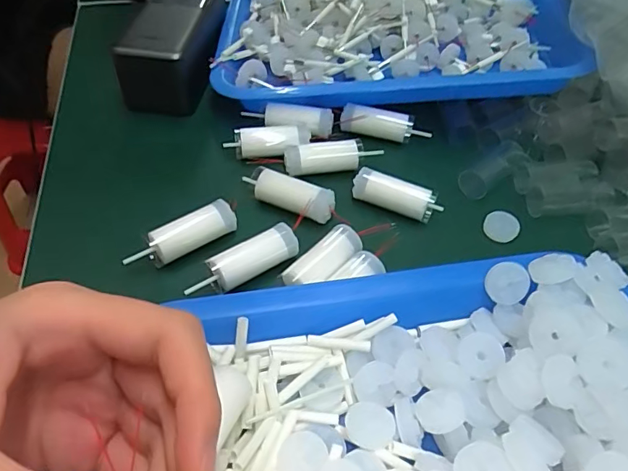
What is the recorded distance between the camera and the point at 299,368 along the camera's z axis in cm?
22.4

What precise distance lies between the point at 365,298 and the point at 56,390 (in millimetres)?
137

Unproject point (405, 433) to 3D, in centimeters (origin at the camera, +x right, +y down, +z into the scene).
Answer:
(3.9, 8.5, 20.9)

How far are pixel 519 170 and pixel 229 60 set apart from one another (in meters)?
0.23

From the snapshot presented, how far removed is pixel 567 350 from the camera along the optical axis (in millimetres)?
206

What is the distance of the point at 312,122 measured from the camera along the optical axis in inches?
13.66

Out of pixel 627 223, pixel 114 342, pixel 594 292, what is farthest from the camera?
pixel 627 223

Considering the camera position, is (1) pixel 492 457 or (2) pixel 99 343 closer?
(2) pixel 99 343

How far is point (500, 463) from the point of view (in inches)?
6.85

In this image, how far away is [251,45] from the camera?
40.1 centimetres

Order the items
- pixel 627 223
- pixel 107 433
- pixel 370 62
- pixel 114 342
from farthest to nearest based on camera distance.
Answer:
1. pixel 370 62
2. pixel 627 223
3. pixel 107 433
4. pixel 114 342

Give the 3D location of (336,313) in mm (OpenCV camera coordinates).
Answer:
(11, 38, 236)

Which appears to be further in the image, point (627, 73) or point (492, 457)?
point (627, 73)

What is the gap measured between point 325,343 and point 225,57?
255mm

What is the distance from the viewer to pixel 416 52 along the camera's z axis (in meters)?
0.38

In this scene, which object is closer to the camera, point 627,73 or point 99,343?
point 99,343

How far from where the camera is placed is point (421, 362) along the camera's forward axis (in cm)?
22.1

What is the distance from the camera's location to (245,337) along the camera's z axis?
225 mm

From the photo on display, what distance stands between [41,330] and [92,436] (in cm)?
4.6

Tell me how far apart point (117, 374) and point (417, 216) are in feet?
0.69

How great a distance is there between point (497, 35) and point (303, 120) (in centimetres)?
18.1

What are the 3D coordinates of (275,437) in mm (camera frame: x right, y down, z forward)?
(-16, 82, 197)

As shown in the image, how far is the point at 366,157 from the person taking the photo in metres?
0.34
